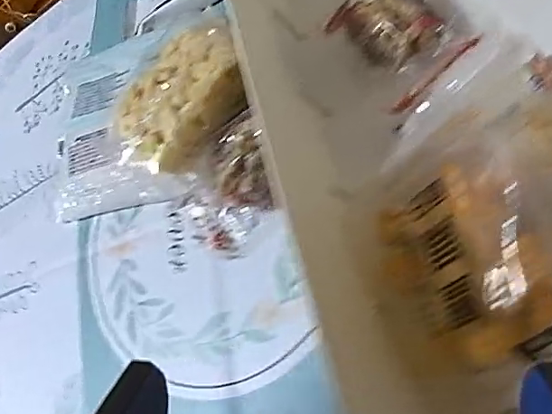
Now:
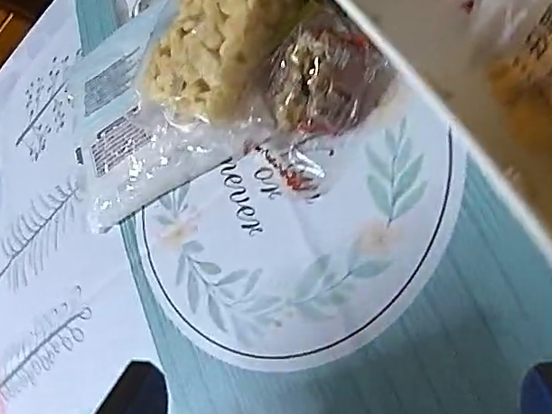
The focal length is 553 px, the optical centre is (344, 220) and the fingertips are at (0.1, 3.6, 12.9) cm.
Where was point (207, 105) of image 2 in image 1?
[159, 156]
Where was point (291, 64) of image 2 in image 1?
[235, 142]
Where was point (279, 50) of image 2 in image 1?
[233, 122]
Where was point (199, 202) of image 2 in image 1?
[143, 227]
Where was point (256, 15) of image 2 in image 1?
[219, 86]
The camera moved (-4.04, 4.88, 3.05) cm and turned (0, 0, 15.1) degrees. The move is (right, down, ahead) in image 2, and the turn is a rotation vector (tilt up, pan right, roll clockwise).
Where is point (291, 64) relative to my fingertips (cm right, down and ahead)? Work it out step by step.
Same point in image 1: (235, 142)
Lens distortion: small
Corrected for the turn = (235, 142) rotated by (0, 0, -15.1) degrees = (218, 173)
Parallax in y = 173 - 64 = 109 px
Pixels from centre = 173 - 220 = -47 px
Depth = (focal length × move down - pixels from centre × move ahead) / parallax = (553 × 4.88 - (-47) × 3.05) / 109 = (2698.64 - (-143.35)) / 109 = 2841.99 / 109 = 26.1 cm
Right of the camera ≈ -2.6 cm
Down from the camera ≈ -7.6 cm
Offset = (right, down, depth) - fingertips = (-2.6, -7.6, 26.1) - (0.1, 3.6, 12.9) = (-2.7, -11.2, 13.2) cm
Between the fingers? no
